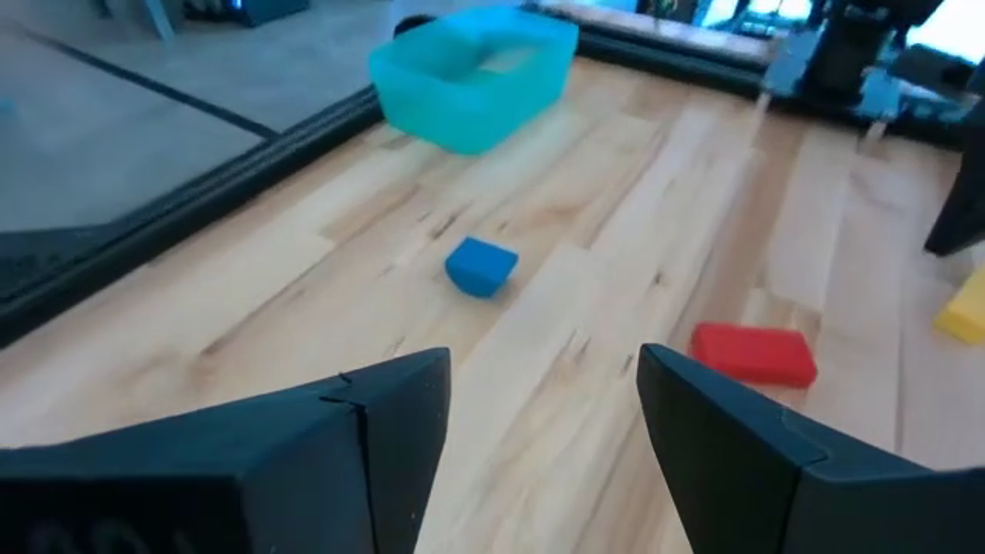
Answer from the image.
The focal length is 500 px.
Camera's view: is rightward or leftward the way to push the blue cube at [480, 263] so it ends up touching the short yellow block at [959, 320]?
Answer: rightward
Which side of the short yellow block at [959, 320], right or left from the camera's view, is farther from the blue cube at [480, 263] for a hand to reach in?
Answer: right
